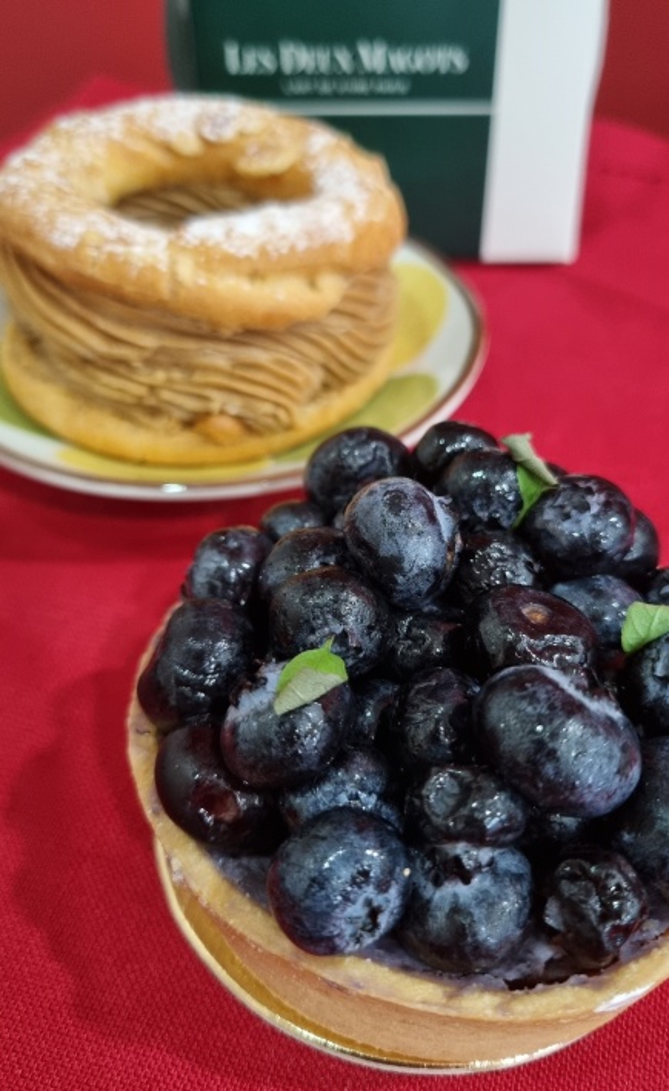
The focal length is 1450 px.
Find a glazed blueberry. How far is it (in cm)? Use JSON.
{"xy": [557, 741], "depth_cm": 15.5}
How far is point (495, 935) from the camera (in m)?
0.155
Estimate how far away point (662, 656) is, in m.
0.167
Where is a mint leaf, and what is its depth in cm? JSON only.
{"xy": [528, 472], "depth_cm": 18.8}
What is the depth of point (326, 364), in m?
0.271
